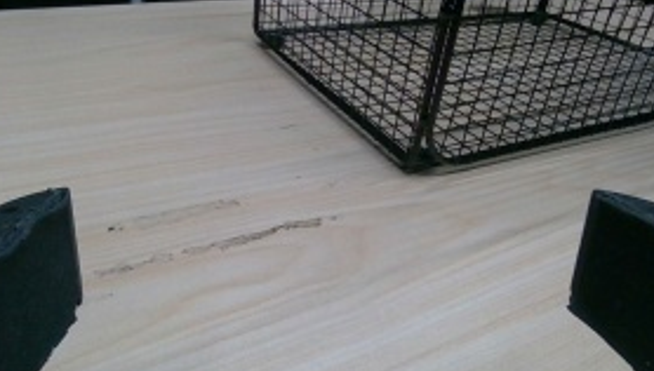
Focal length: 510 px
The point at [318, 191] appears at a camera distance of 24.3 cm.
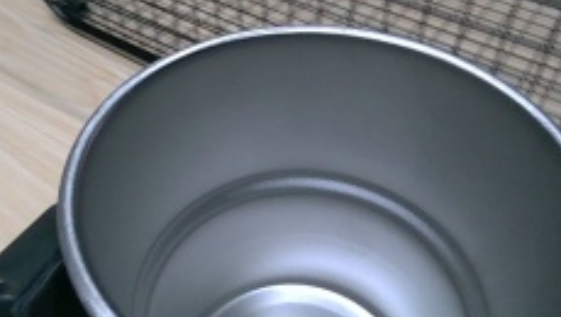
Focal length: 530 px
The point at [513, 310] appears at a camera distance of 8.3 cm.
